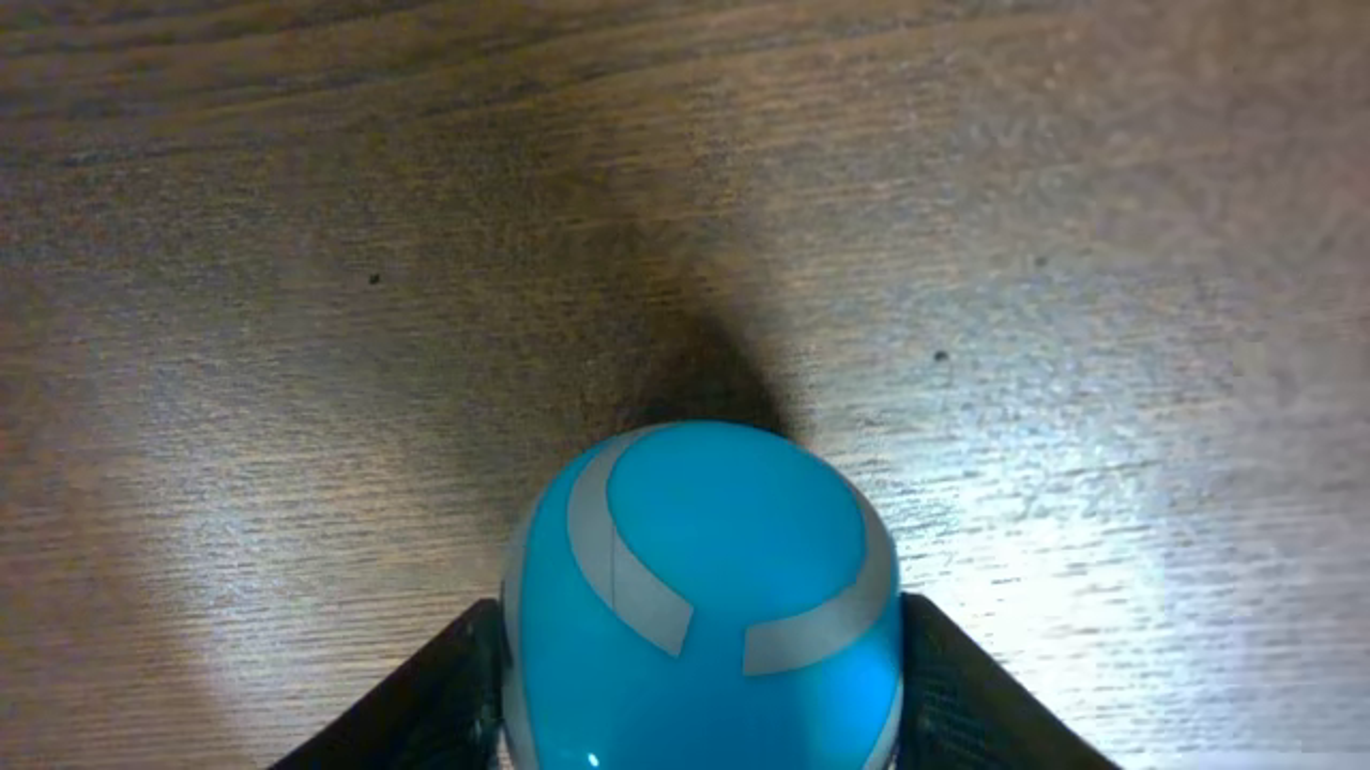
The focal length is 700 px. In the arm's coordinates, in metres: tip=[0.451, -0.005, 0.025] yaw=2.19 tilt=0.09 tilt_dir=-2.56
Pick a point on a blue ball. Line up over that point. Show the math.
Blue ball: pixel (705, 578)
Spot straight below the gripper: (677, 637)
Offset right in the image ~ 0.004 m
Offset up in the image ~ 0.017 m
Image right, in the arm's axes = (cos(yaw), sin(yaw)) = (cos(2.19), sin(2.19)) = (-0.580, 0.814)
Image up, in the arm's axes = (-sin(yaw), cos(yaw)) = (-0.814, -0.580)
Move = offset right * image right + offset up * image up = 0.004 * (-0.580, 0.814) + 0.017 * (-0.814, -0.580) = (-0.016, -0.007) m
New position = tip + move = (0.451, -0.005) + (-0.016, -0.007) = (0.435, -0.012) m
Distance to move = sqrt((-0.016)**2 + (-0.007)**2) = 0.017 m
Lined up before moving (within 0.02 m)? 0.017 < 0.02, so yes
